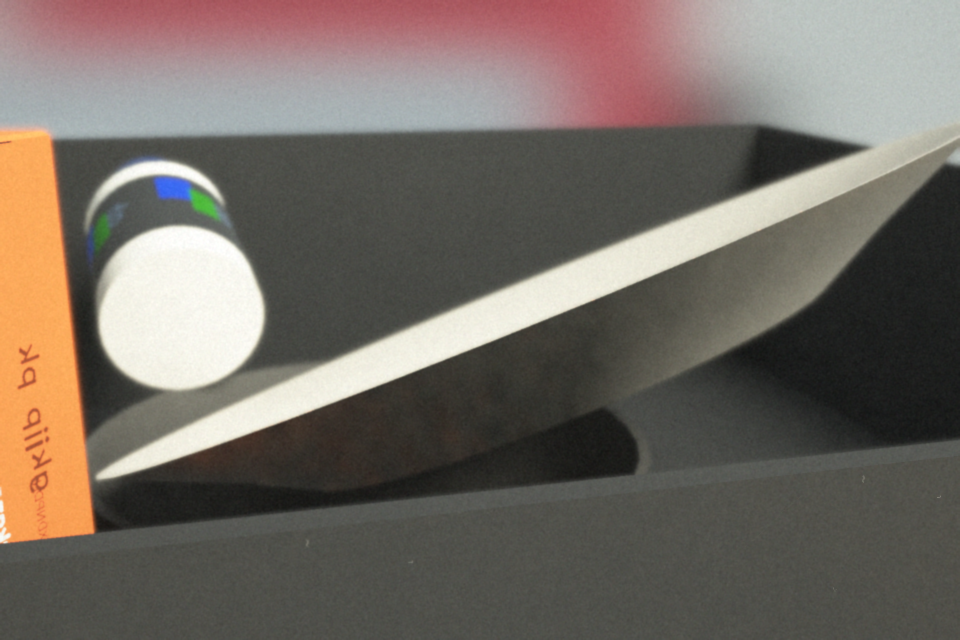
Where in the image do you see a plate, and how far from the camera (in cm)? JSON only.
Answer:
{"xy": [559, 346], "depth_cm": 21.2}

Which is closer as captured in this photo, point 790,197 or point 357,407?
point 357,407

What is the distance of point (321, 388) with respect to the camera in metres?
0.391

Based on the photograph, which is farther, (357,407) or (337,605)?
(357,407)

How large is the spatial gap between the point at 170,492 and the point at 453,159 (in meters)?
0.229

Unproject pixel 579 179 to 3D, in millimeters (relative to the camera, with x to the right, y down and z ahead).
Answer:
(46, -66, 560)

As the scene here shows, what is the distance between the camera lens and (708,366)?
0.593 m

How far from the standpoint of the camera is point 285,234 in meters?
0.527

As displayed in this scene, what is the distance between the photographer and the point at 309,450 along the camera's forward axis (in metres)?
0.234

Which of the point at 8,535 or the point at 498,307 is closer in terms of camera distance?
the point at 8,535

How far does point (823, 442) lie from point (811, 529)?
1.150 ft

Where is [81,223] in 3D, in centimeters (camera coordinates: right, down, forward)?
(-16.6, -4.0, 50.2)

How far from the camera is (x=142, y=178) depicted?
0.407m

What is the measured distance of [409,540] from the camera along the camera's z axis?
0.142 m

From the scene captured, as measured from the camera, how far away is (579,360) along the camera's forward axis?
0.222 metres

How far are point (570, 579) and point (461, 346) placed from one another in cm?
25.7

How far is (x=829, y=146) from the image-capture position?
0.522m
